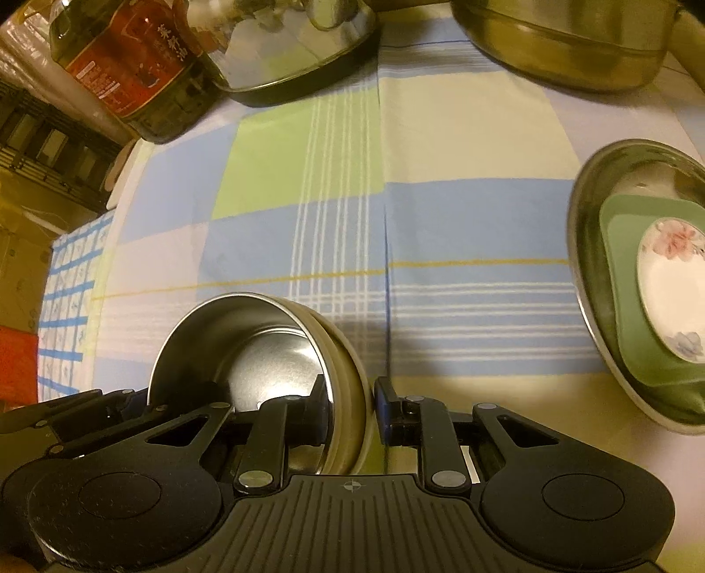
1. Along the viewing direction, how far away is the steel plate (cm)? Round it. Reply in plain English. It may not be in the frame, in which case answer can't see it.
The steel plate has a depth from the camera of 16 centimeters.
